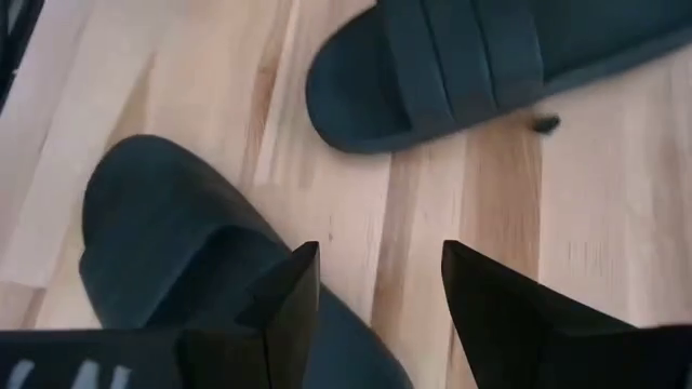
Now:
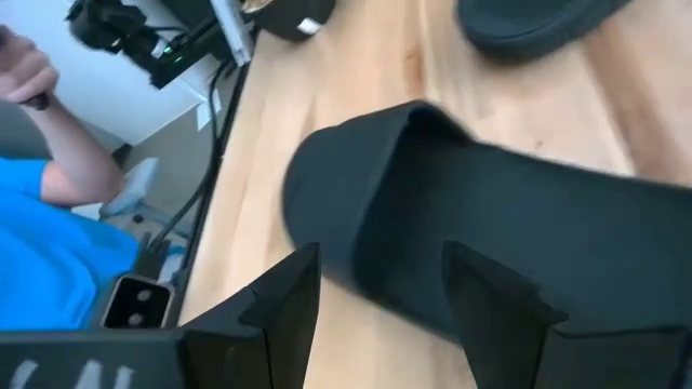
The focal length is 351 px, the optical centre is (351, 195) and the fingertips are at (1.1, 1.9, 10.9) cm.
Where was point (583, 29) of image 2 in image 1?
[395, 150]
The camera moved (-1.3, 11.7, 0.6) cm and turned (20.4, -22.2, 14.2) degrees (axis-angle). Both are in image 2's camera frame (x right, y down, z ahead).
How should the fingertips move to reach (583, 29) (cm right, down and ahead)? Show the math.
Match in image 1: (395, 150)
Lens distortion: small
With the camera's turn undone = (395, 150) rotated by (-20.4, 22.2, -14.2) degrees = (552, 249)
Disparity in y = 249 − 29 = 220 px
Pixels from centre = 249 − 195 = 54 px
Depth = (focal length × move down − pixels from centre × move ahead) ÷ disparity = (351 × 11.7 − 54 × 0.6) ÷ 220 = (4106.7 − 32.4) ÷ 220 = 4074.3 ÷ 220 = 18.5 cm
Right of the camera ≈ 12.4 cm
Down from the camera ≈ -8.9 cm
Offset = (right, down, depth) − fingertips = (12.4, -8.9, 18.5) − (1.1, 1.9, 10.9) = (11.3, -10.8, 7.6) cm
If I closed now, would that point be between the fingertips? no
